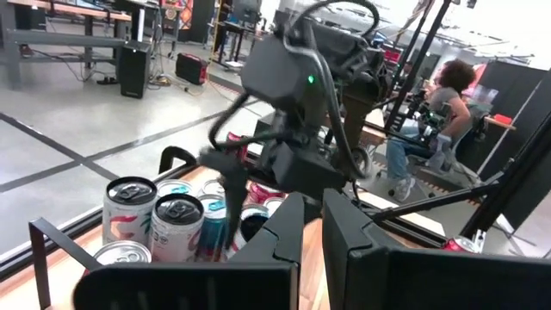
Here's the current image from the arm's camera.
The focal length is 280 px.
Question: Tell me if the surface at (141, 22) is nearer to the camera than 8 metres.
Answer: Yes.

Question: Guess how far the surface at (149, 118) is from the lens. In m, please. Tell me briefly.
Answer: 2.95 metres from the camera.

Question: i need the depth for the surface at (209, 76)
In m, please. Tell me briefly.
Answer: 5.00 metres, roughly.

